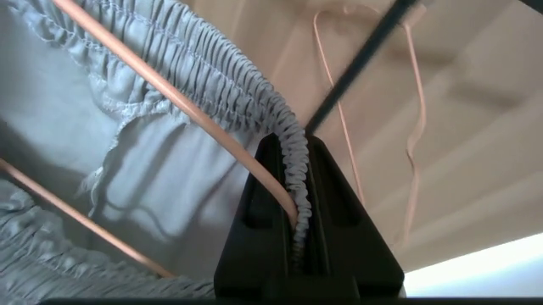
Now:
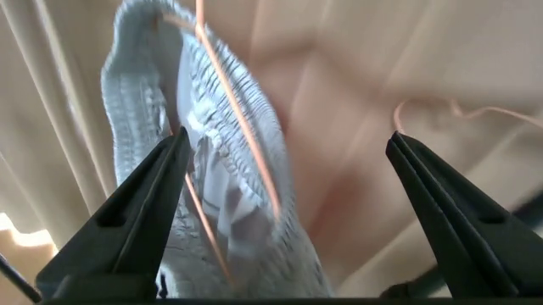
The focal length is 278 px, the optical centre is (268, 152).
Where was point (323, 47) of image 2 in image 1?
out of view
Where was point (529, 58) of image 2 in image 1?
out of view
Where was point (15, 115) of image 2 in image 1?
out of view
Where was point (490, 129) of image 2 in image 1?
[367, 34]
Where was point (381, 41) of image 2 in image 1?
out of view
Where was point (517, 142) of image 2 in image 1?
[383, 47]
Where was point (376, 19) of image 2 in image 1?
out of view
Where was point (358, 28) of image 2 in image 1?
out of view
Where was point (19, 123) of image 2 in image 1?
out of view
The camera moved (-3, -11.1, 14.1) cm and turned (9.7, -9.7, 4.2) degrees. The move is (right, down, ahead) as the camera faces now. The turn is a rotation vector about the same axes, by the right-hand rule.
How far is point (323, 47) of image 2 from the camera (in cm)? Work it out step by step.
In image 1: out of view, so can't triangulate
Depth ≈ 30.0 cm
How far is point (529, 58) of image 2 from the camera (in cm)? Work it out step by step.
In image 1: out of view, so can't triangulate
Depth ≈ 27.2 cm
